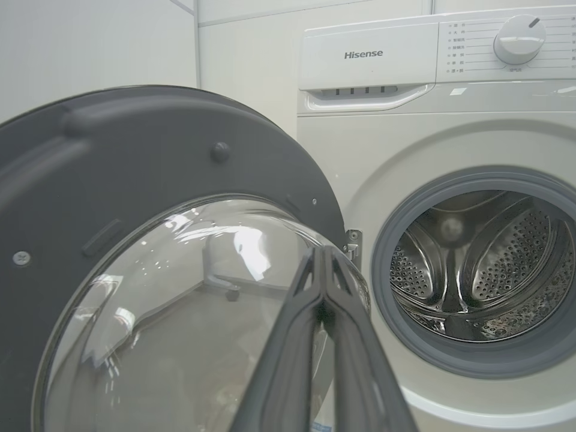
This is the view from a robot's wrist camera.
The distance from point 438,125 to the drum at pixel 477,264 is 0.488 m.
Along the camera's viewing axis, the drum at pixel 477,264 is 0.696 m out.
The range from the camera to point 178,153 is 0.201 m.
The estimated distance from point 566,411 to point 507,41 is 0.537 m.
